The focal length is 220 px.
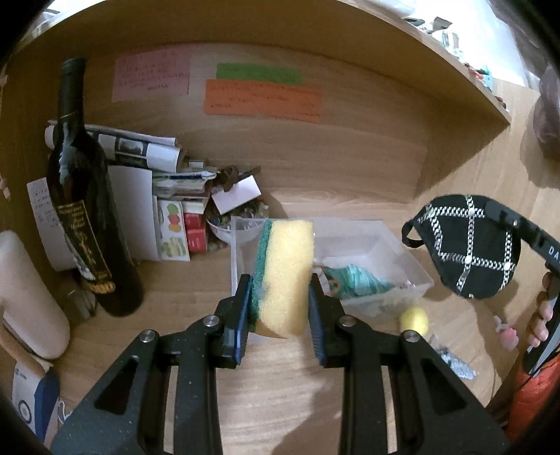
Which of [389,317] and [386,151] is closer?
[389,317]

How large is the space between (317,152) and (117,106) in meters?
0.385

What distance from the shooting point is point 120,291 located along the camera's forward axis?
19.2cm

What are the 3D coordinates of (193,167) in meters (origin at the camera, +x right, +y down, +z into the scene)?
(-0.126, -0.086, 0.292)

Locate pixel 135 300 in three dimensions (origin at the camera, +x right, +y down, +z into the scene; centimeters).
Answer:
(-18.5, 9.6, 22.0)

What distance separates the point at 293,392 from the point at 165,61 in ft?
1.588

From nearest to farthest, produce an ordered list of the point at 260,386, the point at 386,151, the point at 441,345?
the point at 260,386
the point at 441,345
the point at 386,151

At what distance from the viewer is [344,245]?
1.194 ft

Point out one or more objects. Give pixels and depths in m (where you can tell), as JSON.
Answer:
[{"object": "pouch", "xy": [466, 244]}, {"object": "cream roll", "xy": [28, 298]}, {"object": "small yellow ball", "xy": [415, 320], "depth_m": 0.220}, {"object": "dark wine bottle", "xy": [84, 206]}, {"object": "wooden desk", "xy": [280, 403], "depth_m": 0.161}, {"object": "clear plastic bin", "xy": [413, 266]}]

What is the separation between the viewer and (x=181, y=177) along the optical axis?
9.94 inches

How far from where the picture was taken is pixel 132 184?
0.705 feet

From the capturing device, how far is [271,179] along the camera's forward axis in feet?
1.312

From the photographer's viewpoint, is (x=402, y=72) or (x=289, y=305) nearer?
(x=289, y=305)

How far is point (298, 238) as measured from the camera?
0.118 meters

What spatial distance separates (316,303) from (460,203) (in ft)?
0.583

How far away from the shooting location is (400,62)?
0.201 metres

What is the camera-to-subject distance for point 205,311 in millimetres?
247

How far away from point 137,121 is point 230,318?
1.205ft
